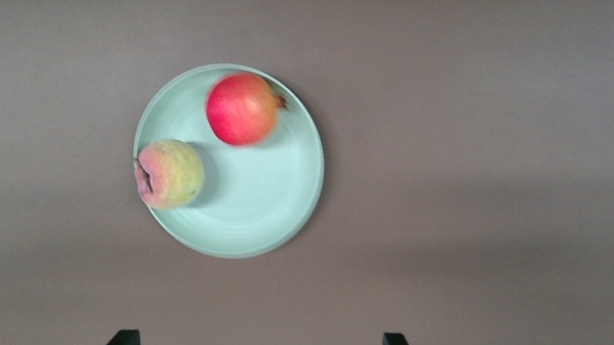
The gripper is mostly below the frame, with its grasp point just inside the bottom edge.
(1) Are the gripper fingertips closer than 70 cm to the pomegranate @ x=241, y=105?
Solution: Yes
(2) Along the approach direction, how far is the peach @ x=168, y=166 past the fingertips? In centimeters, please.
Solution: 28.5
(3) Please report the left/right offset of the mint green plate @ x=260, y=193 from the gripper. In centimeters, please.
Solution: 2.5 left
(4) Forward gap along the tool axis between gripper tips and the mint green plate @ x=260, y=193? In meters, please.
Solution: 0.345
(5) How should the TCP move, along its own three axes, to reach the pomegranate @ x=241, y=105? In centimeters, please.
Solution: 3.9 left; 11.8 up; 27.1 forward
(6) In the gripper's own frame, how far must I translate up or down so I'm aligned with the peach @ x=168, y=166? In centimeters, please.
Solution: 5.5 up
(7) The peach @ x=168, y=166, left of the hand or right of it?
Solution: left
